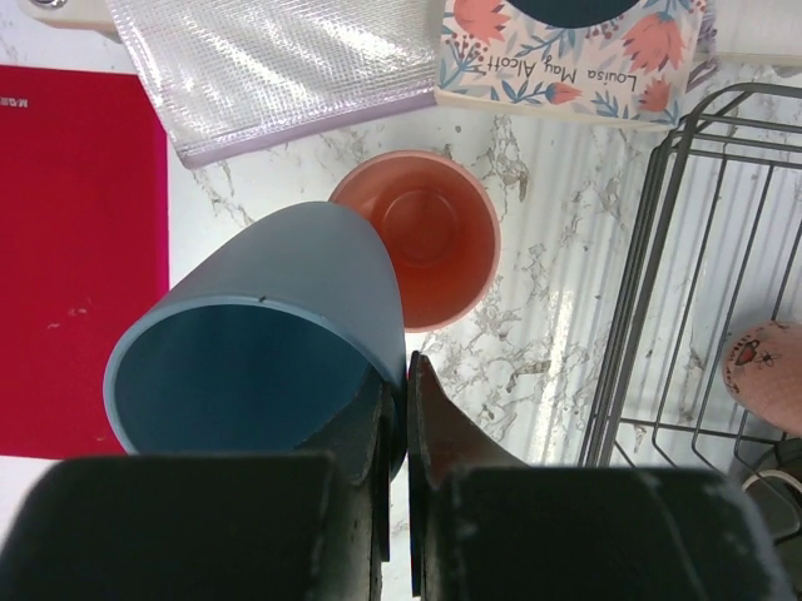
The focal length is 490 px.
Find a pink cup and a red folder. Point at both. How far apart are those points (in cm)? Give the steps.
Pink cup: pixel (426, 238), depth ≈ 35.4 cm
Red folder: pixel (63, 251), depth ≈ 37.8 cm
Gap across the image ≈ 28.2 cm
Depth gap = 37.8 − 35.4 = 2.4 cm
Distance = √(gap across the image² + depth gap²) = √(28.2² + 2.4²) = 28.3 cm
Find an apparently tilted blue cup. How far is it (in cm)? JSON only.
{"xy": [270, 288], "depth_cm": 11.1}
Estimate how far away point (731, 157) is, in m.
0.333
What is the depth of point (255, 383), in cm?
17.4
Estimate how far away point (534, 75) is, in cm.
24.9
